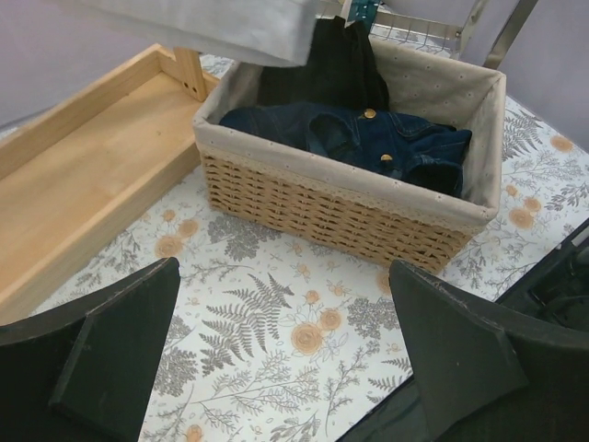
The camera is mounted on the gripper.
The dark denim garment at pixel column 368, row 138 sits 42.4 centimetres from the gripper's fingertips.
Along the tool axis, the basket at pixel column 341, row 215 sits beyond the tool tip by 22.4 centimetres.
Centering the tool tip on the basket at pixel column 341, row 215 calls for a sideways translation of 7.0 centimetres to the right.
